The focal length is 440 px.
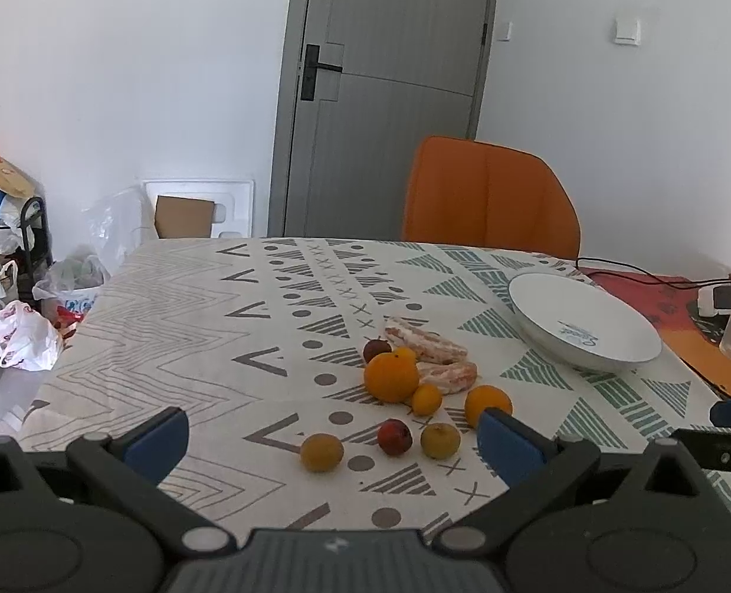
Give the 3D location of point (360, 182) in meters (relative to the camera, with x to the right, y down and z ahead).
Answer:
(-0.020, -0.488, 1.841)

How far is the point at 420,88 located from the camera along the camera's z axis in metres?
1.726

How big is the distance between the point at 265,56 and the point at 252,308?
145.6 centimetres

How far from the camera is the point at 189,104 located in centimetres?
150.4

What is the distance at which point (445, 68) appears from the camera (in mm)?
1709

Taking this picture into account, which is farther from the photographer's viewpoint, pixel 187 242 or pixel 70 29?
pixel 70 29

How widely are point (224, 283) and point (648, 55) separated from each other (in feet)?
4.168

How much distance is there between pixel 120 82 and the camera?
4.503ft

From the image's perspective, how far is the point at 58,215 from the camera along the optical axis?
1.509 meters

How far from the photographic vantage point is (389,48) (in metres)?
1.612

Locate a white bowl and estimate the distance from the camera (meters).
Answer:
(583, 320), 0.522 meters

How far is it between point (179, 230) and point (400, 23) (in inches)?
49.63

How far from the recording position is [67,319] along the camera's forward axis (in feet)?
4.635

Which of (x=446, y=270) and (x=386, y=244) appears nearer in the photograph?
(x=446, y=270)

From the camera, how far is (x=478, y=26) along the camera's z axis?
1.651m

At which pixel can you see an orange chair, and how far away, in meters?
(491,206), 0.999 meters

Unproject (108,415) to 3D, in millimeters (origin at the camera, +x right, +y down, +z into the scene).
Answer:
(-185, 86, 271)

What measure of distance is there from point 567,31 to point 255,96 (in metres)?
1.209

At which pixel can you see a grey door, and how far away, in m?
[387,73], 1.660 m

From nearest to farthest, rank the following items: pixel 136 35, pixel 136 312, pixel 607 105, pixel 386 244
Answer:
1. pixel 136 312
2. pixel 386 244
3. pixel 607 105
4. pixel 136 35

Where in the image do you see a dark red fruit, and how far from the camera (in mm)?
(394, 437), 288 mm
